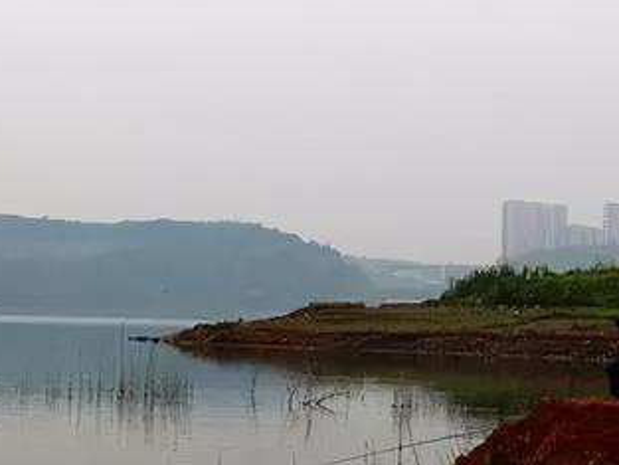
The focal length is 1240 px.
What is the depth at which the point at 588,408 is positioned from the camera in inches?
728

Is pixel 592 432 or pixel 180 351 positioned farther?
pixel 180 351

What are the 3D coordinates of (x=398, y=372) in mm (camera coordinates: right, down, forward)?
(3501, 5501, 48984)

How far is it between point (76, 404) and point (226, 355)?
1127 inches

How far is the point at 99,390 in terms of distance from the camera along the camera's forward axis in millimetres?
41168

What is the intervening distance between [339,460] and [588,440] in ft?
30.2

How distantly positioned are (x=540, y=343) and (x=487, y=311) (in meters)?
20.2

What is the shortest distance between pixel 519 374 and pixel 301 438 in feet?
57.0

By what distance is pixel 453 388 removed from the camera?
40760 millimetres

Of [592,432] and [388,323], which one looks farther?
[388,323]

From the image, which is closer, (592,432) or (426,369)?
(592,432)

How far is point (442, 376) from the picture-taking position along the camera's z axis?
152ft

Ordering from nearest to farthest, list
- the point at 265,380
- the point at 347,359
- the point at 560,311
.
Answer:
the point at 265,380 → the point at 347,359 → the point at 560,311

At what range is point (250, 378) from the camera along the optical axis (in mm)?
48951

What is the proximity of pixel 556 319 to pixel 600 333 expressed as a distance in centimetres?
939

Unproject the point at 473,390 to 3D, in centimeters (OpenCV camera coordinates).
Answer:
(524, 505, 3970)

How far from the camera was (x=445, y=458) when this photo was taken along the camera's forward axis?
25.6 m

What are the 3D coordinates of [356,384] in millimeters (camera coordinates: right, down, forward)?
(1688, 5344, 44087)

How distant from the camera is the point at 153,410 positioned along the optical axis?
120ft

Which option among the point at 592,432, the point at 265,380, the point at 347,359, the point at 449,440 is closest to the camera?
the point at 592,432

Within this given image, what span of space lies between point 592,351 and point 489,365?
16.0 ft

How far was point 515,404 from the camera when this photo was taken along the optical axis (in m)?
34.6

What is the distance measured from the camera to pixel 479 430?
29.1 meters
